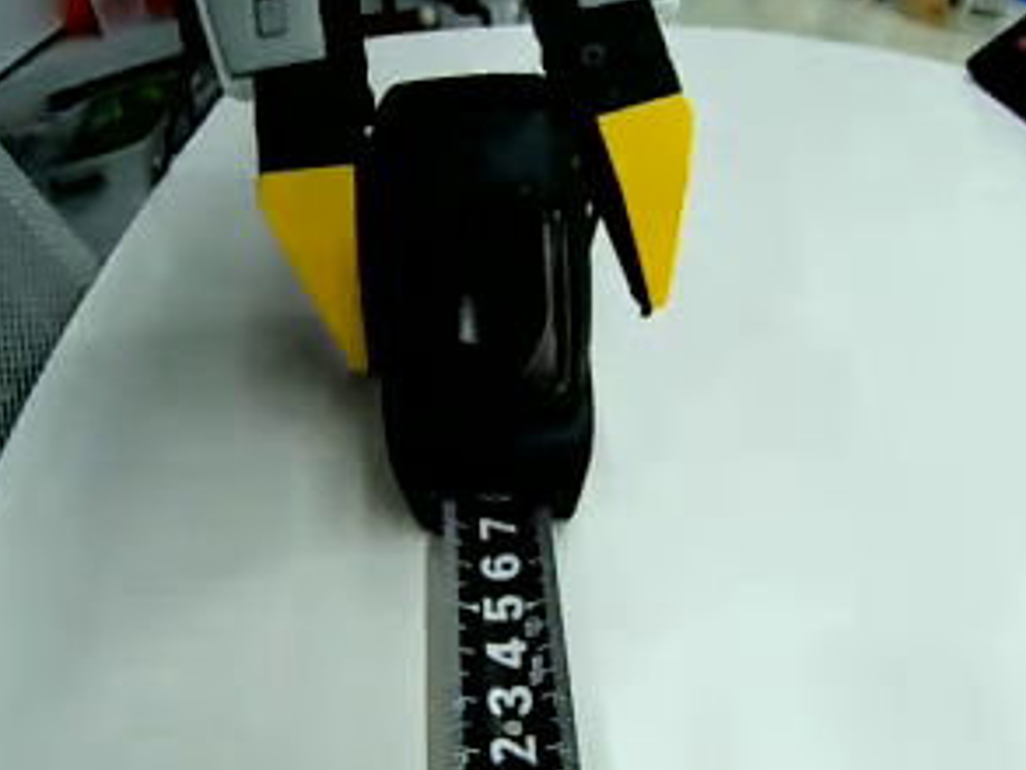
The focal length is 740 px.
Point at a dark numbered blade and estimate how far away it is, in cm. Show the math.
Pixel: (509, 729)
Endpoints: (454, 694), (565, 683)
Apparent size = √((565 - 454)² + (694 - 683)²) = 112 px
True size ≈ 2.1 cm
Depth = focal length × true size / apparent size = 740 × 2.1 / 112 = 13.9 cm
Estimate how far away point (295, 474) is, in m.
0.187
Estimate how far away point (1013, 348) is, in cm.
21.8
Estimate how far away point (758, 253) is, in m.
0.249
